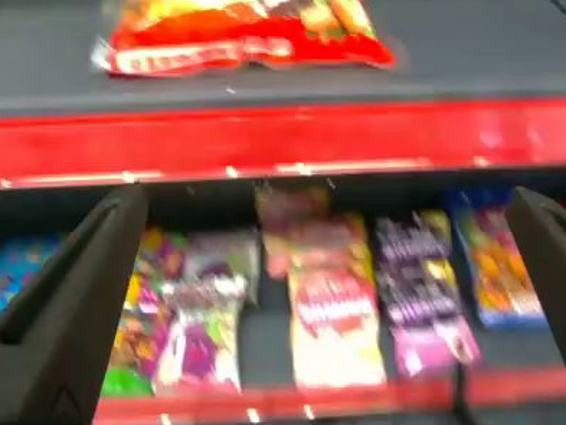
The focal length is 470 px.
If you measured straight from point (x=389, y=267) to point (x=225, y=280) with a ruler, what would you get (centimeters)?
23.7 cm
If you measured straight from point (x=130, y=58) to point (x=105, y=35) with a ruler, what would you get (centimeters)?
2.9 cm
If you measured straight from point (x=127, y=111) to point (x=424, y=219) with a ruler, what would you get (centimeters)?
55.6 cm
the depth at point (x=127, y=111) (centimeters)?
27.5 cm
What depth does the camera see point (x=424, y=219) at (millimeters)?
731 mm
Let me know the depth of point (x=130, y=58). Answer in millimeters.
296 mm
